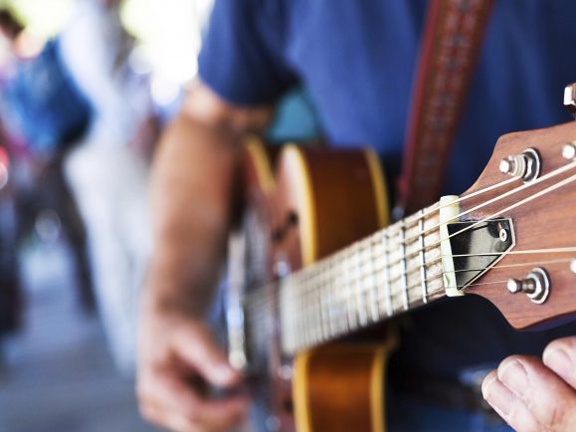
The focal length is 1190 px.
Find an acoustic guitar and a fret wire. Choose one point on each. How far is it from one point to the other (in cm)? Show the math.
Acoustic guitar: pixel (490, 248), depth: about 55.1 cm
Fret wire: pixel (423, 258), depth: about 59.3 cm
Difference in the image plane: about 3.1 cm
Depth difference = 59.3 - 55.1 = 4.2 cm
Straight-line distance = sqrt(difference in the image plane^2 + depth difference^2) = sqrt(3.1^2 + 4.2^2) = 5.2 cm
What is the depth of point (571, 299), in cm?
49.9
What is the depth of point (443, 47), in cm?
76.0
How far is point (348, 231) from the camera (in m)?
0.849
